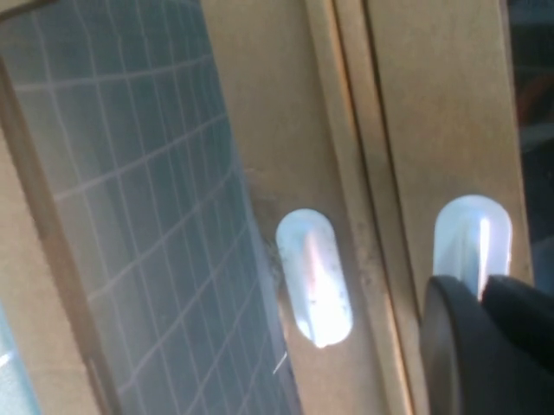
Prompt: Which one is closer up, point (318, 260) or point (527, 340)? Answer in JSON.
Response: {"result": "point (527, 340)"}

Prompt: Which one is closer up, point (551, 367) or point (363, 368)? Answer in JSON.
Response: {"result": "point (551, 367)"}

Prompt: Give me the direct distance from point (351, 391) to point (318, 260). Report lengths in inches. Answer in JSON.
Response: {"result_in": 1.8}

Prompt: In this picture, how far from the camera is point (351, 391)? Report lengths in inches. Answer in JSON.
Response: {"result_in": 6.3}

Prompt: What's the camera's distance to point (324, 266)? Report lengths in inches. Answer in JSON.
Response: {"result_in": 5.8}

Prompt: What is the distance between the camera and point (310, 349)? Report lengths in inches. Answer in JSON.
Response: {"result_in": 6.3}

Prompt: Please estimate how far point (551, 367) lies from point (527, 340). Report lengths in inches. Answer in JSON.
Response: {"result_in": 0.5}

